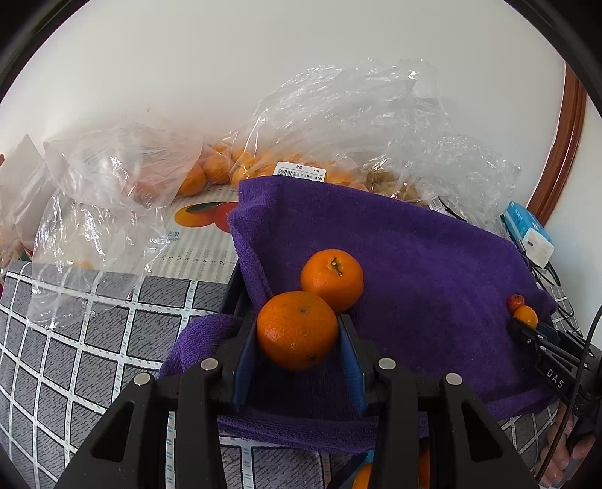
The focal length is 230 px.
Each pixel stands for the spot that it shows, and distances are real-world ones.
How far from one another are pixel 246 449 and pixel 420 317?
0.495 ft

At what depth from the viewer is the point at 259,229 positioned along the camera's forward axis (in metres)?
0.160

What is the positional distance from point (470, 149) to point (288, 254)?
30.2cm

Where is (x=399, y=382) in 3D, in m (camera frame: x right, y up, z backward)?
(0.034, -0.041, -0.064)

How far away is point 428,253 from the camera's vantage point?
0.218 metres

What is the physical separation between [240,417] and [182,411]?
0.033 metres

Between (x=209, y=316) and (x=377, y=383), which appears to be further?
(x=209, y=316)

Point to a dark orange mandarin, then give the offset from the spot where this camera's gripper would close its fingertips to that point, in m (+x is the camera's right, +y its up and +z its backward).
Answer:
(297, 329), offset (0.000, 0.005, 0.034)

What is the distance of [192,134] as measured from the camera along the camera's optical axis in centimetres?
28.6

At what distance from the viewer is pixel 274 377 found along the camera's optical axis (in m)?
0.118

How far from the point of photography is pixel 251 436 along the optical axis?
8.9 cm

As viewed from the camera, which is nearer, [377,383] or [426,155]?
[377,383]

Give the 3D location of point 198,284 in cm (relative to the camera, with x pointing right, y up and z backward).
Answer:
(-7.0, -1.7, -15.4)

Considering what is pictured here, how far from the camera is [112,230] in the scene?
0.491 feet

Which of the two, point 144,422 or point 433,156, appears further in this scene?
point 433,156

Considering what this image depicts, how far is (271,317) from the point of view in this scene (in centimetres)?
10.1

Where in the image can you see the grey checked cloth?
[75, 320]

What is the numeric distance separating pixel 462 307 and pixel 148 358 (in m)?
0.250

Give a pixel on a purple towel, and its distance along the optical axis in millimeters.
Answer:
(414, 263), 202 millimeters

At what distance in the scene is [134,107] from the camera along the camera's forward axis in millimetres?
236
